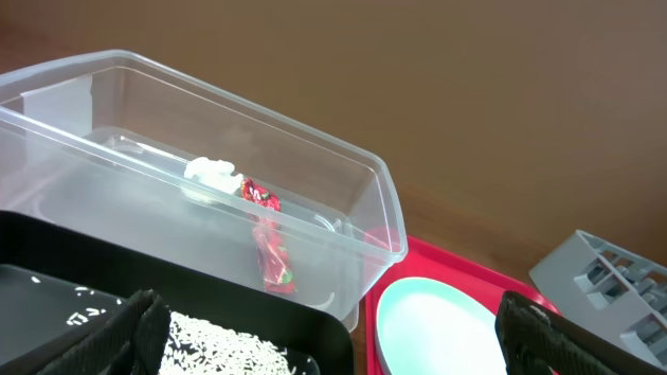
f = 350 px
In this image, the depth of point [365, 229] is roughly 369 millimeters.
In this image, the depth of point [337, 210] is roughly 443 millimeters.
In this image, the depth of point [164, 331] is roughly 95 millimeters.
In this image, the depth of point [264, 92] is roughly 574 millimeters.
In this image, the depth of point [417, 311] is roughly 363 millimeters.
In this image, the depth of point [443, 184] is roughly 646 millimeters.
